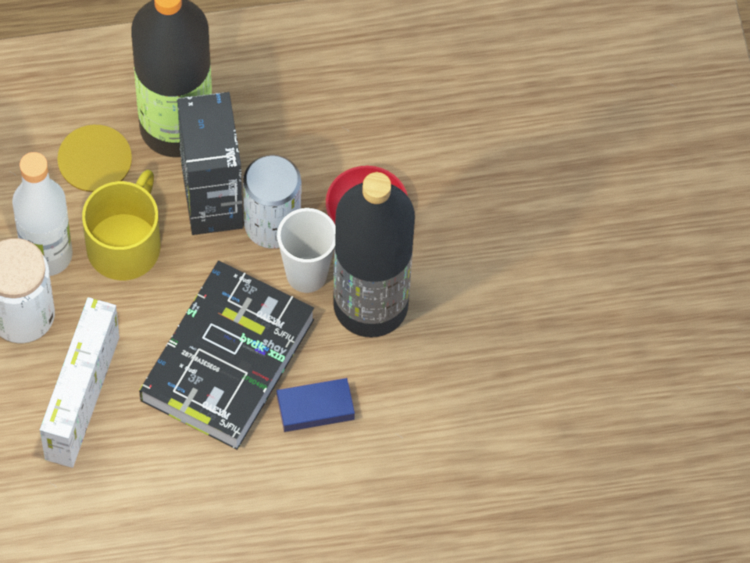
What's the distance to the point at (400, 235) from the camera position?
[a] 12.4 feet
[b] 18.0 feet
a
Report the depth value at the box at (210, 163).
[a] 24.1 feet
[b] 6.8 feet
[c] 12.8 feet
c
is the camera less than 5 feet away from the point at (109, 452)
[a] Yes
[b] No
b
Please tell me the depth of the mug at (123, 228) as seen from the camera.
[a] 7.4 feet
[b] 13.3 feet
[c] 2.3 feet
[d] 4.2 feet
b
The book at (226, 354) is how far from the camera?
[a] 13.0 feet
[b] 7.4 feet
a
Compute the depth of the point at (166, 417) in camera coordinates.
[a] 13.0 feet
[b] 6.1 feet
a
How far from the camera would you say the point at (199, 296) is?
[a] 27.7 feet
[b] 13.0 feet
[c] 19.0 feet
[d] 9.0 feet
b
